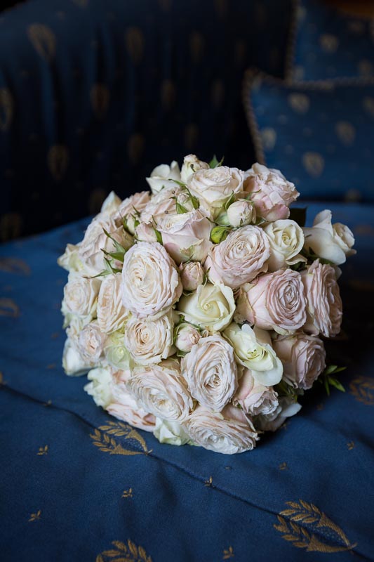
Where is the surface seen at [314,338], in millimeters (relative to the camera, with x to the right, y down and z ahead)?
(154, 69, 620)

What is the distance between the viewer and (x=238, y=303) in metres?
0.59

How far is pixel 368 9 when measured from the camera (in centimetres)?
229

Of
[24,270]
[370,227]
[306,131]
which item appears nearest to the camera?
[24,270]

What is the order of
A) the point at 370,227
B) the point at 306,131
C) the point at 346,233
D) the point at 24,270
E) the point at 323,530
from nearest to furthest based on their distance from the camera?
1. the point at 323,530
2. the point at 346,233
3. the point at 24,270
4. the point at 370,227
5. the point at 306,131

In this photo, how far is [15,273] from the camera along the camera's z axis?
3.76 feet

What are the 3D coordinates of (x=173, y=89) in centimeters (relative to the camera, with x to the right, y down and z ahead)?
(-5, -65, 173)

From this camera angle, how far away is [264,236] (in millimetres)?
562

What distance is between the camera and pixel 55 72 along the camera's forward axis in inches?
54.7

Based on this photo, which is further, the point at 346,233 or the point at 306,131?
the point at 306,131

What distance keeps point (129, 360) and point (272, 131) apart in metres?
1.28

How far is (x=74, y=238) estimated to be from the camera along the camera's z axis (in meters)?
1.31

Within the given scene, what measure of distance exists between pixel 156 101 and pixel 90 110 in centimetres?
27

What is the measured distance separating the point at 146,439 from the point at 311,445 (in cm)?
21

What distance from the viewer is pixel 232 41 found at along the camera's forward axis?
73.4 inches

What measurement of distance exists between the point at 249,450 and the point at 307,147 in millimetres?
1236

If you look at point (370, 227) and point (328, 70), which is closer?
point (370, 227)

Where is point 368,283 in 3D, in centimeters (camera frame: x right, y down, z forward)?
(40, 1, 113)

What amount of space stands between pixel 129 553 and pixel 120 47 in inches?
56.1

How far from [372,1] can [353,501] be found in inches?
91.9

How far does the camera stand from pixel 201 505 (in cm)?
57

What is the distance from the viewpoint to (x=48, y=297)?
1056mm

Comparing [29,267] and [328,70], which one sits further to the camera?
[328,70]
